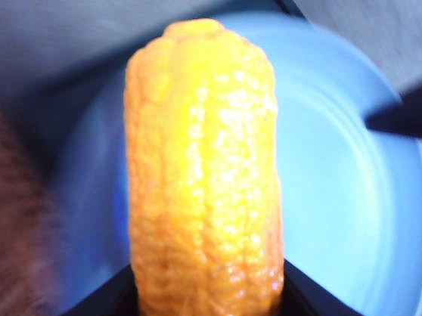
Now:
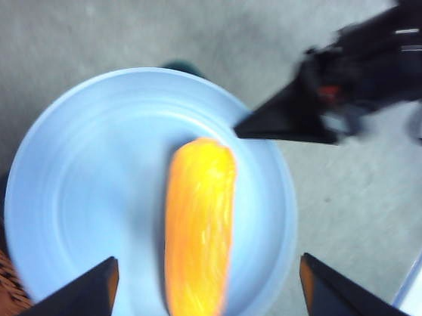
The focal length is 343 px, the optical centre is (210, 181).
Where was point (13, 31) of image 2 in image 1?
out of view
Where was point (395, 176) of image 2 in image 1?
out of view
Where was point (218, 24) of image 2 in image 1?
out of view
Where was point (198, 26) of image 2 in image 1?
out of view
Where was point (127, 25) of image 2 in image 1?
out of view
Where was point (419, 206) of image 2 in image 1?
out of view
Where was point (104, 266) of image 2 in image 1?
on the gripper
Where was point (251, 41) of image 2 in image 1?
out of view
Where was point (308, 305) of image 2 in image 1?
on the gripper
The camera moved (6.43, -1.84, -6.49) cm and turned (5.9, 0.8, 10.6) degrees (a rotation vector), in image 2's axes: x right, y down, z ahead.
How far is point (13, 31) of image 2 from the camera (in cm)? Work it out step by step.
Same point in image 1: out of view, so can't triangulate
Estimated depth ≈ 40.2 cm
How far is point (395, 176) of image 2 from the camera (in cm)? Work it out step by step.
Same point in image 1: out of view, so can't triangulate
Estimated depth ≈ 46.2 cm
